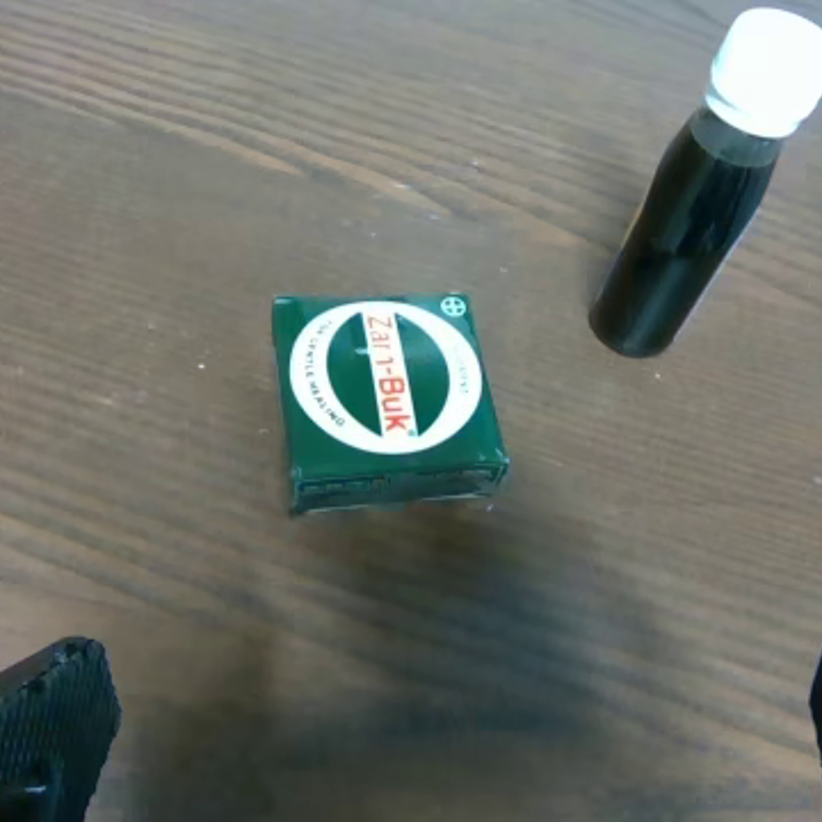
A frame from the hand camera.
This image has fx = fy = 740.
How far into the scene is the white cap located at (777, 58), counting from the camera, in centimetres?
19.4 cm
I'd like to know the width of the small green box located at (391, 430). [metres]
0.059 m
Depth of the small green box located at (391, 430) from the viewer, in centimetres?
20.6 cm
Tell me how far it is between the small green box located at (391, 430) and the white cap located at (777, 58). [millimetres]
143 mm
